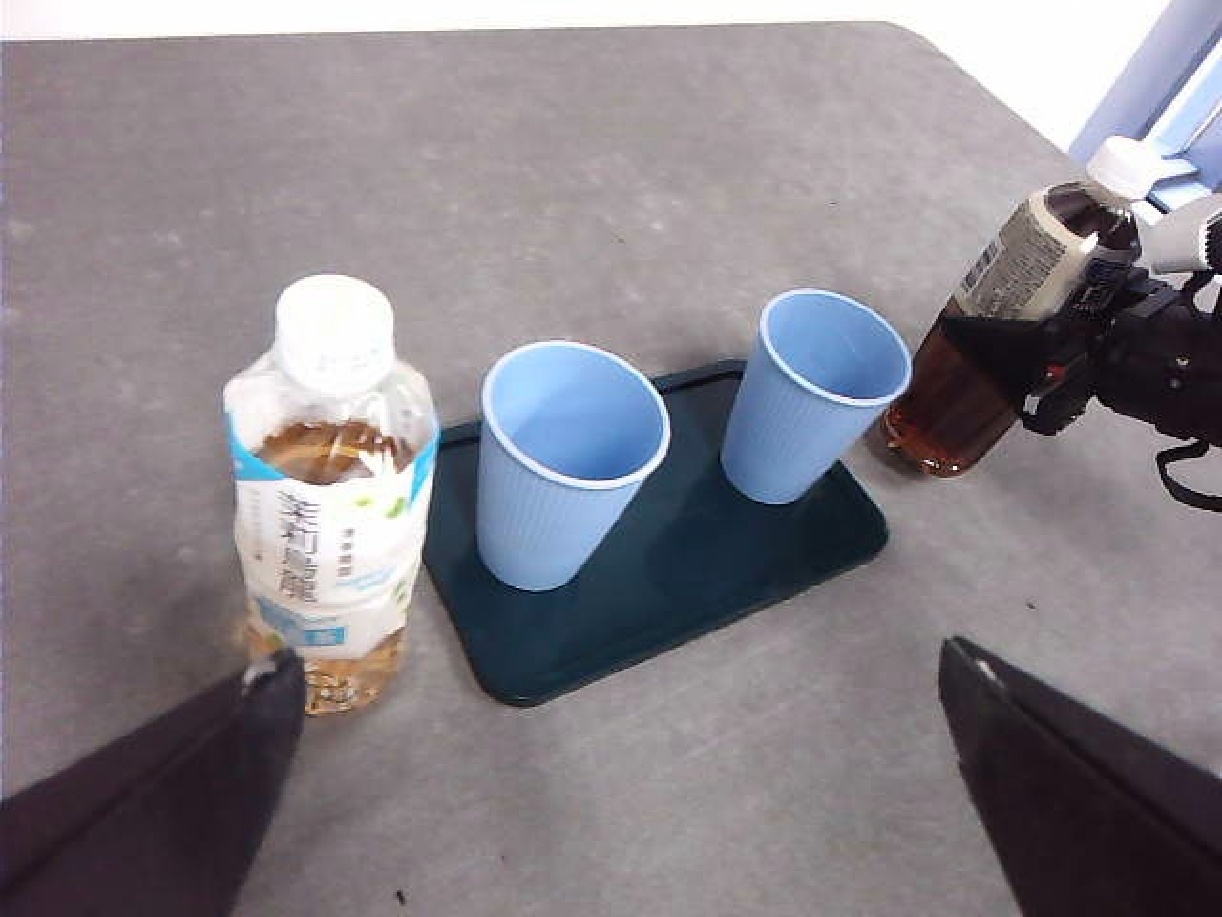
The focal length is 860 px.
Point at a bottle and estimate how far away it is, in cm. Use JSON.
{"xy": [333, 421], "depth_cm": 25.4}
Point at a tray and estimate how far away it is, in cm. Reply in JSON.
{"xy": [694, 558], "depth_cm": 48.7}
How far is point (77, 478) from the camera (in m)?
0.419
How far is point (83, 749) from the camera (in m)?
0.349
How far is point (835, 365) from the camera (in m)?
0.506
